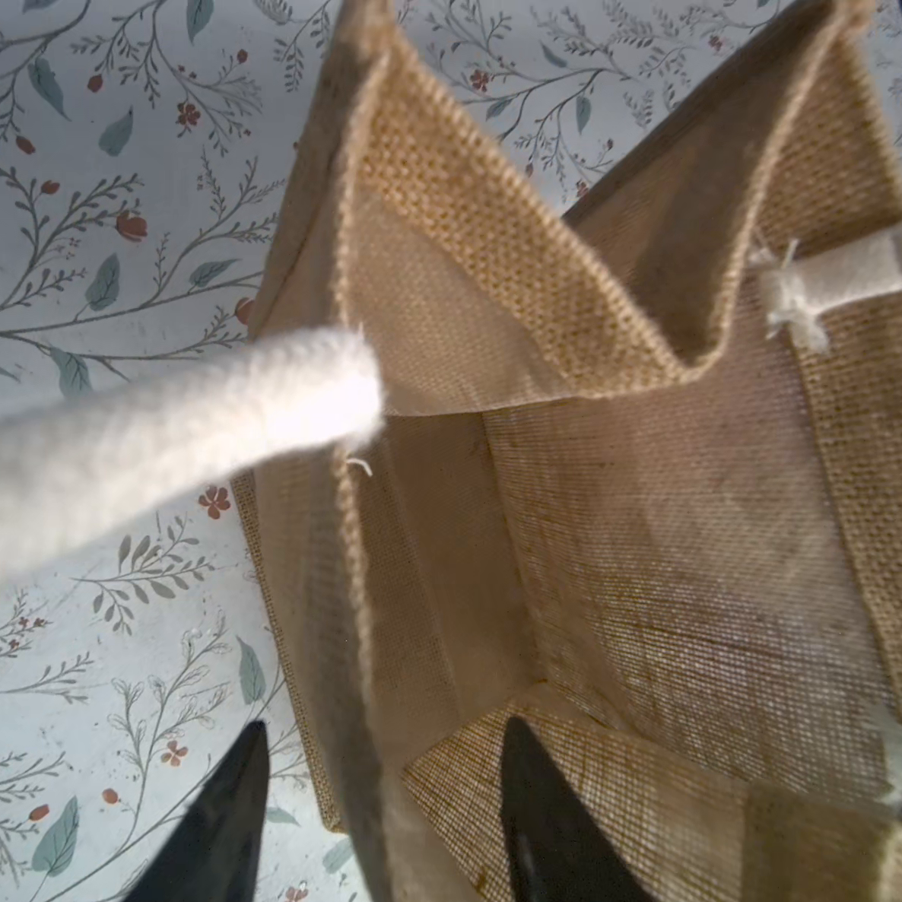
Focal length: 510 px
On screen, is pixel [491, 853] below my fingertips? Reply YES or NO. YES
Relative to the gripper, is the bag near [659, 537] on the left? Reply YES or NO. NO
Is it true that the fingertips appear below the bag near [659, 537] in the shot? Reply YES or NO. YES
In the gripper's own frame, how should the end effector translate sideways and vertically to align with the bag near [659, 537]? right: 10.9 cm / down: 2.9 cm
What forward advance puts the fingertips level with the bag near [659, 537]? 10.2 cm
